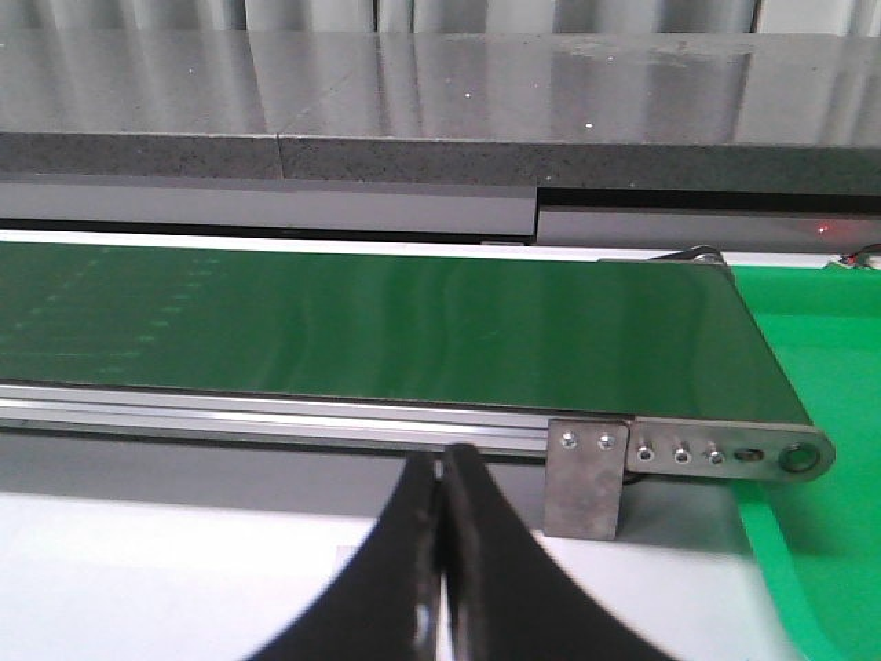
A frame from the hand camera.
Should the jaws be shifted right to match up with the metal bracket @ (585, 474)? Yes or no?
Yes.
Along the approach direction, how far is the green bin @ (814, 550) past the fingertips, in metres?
0.147 m.
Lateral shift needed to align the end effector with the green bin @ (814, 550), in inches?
6.5 in to the right.
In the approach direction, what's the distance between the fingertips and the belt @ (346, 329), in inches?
9.0 in.
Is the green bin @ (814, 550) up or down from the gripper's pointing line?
Down.
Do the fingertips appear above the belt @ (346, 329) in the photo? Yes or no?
No.
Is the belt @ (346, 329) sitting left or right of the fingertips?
Left.
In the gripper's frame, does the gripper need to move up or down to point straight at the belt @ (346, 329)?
Down.
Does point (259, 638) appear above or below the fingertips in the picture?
Below.
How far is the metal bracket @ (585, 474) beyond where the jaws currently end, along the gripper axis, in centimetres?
15.4 cm.
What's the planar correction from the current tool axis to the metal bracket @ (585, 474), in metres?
0.063 m to the right; 0.099 m down.
